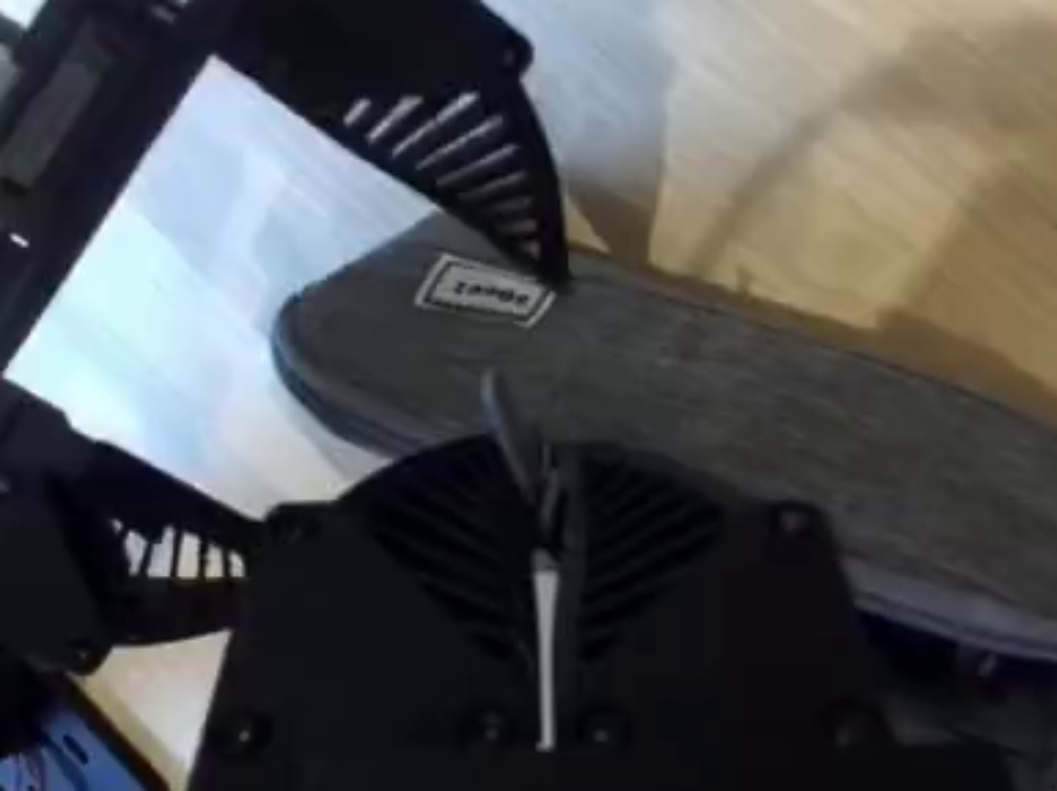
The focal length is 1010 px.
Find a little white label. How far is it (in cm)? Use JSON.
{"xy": [465, 287], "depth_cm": 27.8}
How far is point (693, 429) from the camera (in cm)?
23.1
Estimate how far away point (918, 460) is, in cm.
23.2
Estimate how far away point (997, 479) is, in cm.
23.1
